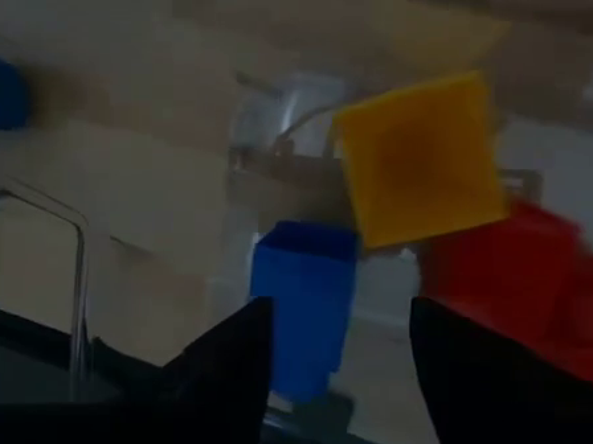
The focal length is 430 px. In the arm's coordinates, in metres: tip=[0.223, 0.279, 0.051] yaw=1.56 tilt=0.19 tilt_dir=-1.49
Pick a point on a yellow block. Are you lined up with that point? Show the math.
Yellow block: pixel (420, 157)
Going straight down, the gripper lands at: (353, 272)
Gap right in the picture ≈ 0.015 m
Gap up in the picture ≈ 0.039 m
Picture right, in the arm's axes = (cos(yaw), sin(yaw)) = (cos(1.56), sin(1.56)) = (0.011, 1.000)
Picture up, in the arm's axes = (-sin(yaw), cos(yaw)) = (-1.000, 0.011)
Move = gap right × picture right + gap up × picture up = 0.015 × (0.011, 1.000) + 0.039 × (-1.000, 0.011) = (-0.039, 0.015) m
Target = tip + move = (0.223, 0.279) + (-0.039, 0.015) = (0.184, 0.294) m
Distance to move = √((-0.039)² + 0.015²) = 0.042 m
Lined up (within 0.02 m)? 0.042 ≥ 0.02, so no
